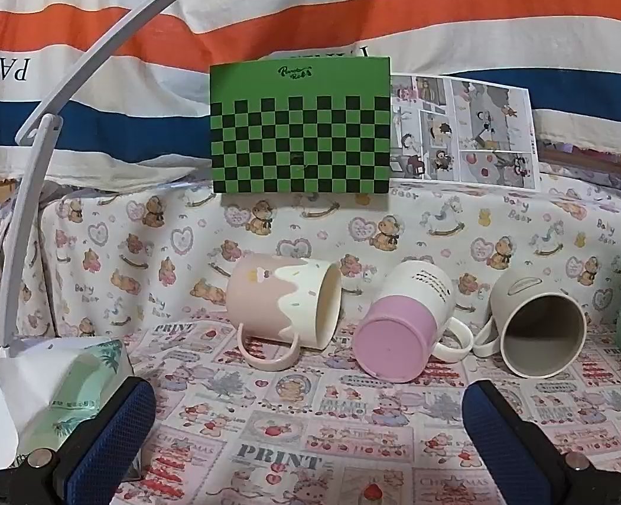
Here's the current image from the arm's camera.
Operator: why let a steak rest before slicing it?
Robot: Resting helps it hold on to its juices when you cut it.
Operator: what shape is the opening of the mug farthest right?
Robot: round
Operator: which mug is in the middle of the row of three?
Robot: the one with the pink-purple base
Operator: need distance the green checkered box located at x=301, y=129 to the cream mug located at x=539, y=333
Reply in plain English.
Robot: The green checkered box located at x=301, y=129 and the cream mug located at x=539, y=333 sit about 31.9 cm from each other.
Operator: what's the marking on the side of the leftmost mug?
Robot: It has a cream dripping-icing design with small sprinkle marks over pink.
